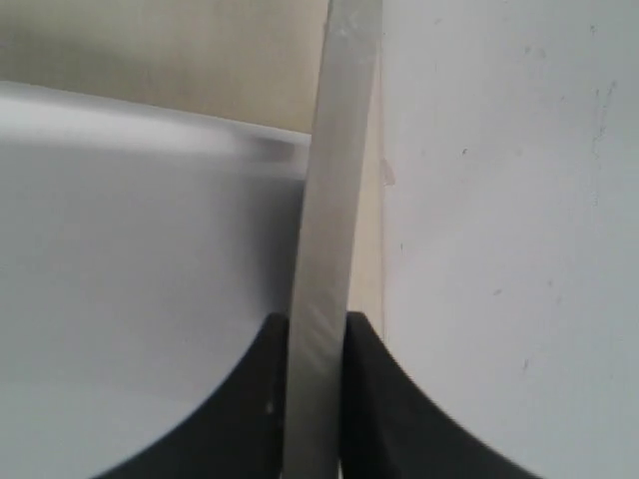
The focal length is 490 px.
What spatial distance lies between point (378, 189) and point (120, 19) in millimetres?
232

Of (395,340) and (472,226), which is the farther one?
(395,340)

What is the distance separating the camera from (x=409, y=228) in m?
0.381

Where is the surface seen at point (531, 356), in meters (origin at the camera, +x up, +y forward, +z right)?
(-0.089, 0.322, 0.139)

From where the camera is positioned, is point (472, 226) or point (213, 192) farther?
point (472, 226)

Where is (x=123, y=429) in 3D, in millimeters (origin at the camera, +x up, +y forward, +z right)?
(-90, 213, -83)

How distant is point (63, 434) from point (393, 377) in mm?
164

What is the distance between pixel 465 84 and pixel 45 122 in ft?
0.881

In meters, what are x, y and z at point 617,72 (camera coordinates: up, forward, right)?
(0.085, 0.287, 0.173)

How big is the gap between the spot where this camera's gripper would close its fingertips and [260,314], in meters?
0.162

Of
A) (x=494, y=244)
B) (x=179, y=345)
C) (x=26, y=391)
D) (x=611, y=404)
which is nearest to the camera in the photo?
(x=26, y=391)

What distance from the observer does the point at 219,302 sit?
0.255 meters

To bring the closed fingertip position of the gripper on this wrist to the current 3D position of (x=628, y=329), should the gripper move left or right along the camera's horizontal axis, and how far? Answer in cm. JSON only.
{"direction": "right", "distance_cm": 17.9}

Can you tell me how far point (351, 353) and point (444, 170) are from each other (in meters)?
0.284

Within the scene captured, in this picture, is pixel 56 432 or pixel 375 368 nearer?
pixel 375 368

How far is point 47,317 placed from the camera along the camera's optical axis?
0.190 meters

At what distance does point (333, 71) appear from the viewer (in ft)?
0.320

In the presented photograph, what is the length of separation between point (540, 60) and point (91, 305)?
0.962ft

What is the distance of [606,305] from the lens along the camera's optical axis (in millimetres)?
293

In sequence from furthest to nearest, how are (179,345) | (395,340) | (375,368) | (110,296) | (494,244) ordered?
(395,340), (494,244), (179,345), (110,296), (375,368)

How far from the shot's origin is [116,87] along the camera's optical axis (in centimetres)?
21.7

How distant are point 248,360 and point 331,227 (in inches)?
1.18

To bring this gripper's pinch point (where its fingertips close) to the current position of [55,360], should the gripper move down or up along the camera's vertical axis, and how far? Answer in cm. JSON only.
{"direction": "down", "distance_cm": 2.3}

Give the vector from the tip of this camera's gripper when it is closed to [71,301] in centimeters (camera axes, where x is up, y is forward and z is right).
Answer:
(-0.1, 7.6, -9.7)

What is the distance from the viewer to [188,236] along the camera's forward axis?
240 mm

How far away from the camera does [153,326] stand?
8.84 inches

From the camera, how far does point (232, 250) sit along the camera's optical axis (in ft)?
0.859
